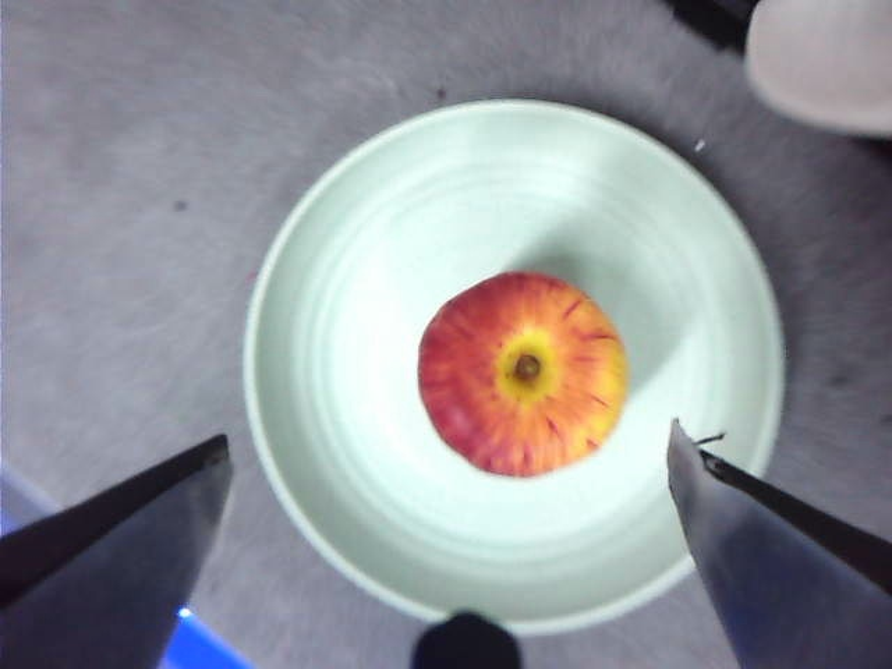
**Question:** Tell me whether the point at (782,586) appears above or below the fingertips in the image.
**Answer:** below

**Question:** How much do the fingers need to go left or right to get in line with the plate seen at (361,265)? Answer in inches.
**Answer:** left: 1.5 in

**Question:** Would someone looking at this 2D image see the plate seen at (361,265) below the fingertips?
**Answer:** no

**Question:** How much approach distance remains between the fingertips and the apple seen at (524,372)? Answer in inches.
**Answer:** approximately 2.4 in

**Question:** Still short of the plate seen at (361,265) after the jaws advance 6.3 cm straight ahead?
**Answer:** yes

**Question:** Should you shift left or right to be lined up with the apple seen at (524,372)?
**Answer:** right

